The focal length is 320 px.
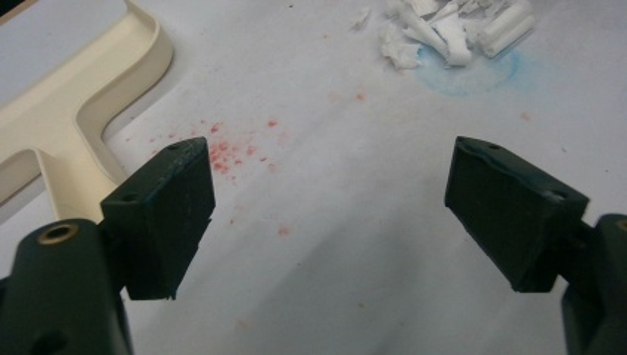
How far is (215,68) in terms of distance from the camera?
195 mm

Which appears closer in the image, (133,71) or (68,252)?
(68,252)

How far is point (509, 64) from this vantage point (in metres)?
0.14

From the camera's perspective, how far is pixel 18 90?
0.789ft

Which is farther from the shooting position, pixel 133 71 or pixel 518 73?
pixel 133 71

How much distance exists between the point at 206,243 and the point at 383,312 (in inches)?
3.06

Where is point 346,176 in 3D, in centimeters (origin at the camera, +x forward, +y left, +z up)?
(13.7, -1.4, 0.1)

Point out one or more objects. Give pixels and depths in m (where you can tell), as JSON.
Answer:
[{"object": "faint blue ring", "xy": [466, 70]}, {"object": "dustpan handle", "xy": [64, 139], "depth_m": 0.195}]

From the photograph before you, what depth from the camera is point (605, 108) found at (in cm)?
12.5

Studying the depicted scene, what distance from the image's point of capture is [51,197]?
140 millimetres

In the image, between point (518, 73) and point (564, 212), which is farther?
point (518, 73)

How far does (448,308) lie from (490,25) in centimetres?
12.8

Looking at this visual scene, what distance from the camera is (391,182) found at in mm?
131

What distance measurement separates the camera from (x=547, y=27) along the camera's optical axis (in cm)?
15.1

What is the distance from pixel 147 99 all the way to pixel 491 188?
7.62 inches

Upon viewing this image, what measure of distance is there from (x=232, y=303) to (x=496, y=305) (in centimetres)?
9.2

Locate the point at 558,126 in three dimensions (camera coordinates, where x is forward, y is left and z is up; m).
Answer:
(0.126, -0.097, 0.020)

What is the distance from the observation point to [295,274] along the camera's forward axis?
122 mm
